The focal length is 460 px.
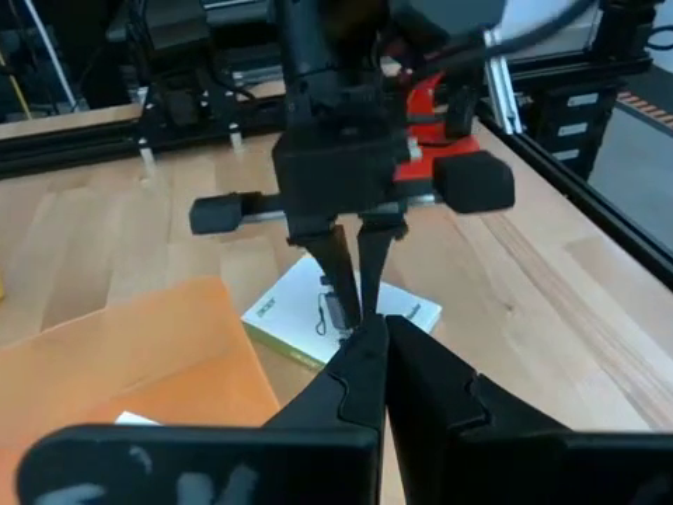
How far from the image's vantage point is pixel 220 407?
286 mm

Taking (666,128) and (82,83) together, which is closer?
(82,83)

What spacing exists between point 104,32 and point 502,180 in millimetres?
807

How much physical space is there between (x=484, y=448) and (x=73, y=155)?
61.0cm

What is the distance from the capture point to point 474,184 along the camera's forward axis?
0.248 metres

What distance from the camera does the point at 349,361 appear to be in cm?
7.8

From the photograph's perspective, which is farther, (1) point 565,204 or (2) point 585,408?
(1) point 565,204

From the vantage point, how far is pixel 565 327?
319mm

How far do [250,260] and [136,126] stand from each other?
11.92 inches

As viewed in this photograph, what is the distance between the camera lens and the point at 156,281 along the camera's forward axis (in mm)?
383

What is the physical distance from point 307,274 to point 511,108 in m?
0.359

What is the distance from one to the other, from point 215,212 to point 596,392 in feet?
0.848

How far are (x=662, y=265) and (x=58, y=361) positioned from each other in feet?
1.433

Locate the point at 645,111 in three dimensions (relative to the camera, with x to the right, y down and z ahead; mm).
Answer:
(1661, -757, 2419)

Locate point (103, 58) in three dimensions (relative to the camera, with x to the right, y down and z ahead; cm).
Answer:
(-41.1, -34.2, 79.7)

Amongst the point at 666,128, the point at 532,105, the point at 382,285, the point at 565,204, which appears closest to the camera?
the point at 382,285

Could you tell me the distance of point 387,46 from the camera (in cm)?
23.5

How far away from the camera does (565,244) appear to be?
387 mm

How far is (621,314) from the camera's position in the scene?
0.326 meters

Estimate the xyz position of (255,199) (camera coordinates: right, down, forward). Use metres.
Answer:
(-0.049, -0.032, 0.279)

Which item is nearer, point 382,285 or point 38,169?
point 382,285

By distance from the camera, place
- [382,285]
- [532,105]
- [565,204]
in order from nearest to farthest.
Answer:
1. [382,285]
2. [565,204]
3. [532,105]

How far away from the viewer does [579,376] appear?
28.9 centimetres
